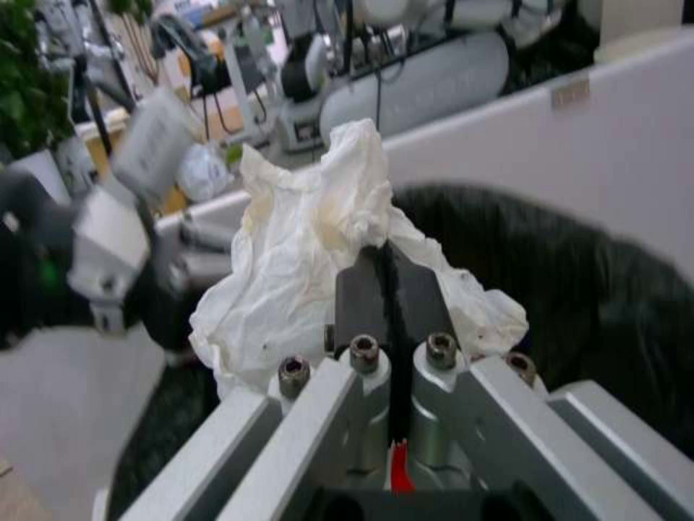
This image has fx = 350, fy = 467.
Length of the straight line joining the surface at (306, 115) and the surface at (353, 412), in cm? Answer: 201.0
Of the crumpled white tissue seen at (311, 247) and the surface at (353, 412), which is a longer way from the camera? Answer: crumpled white tissue seen at (311, 247)
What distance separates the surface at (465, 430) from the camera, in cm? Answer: 8.4
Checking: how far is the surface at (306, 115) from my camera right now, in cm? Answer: 197.5
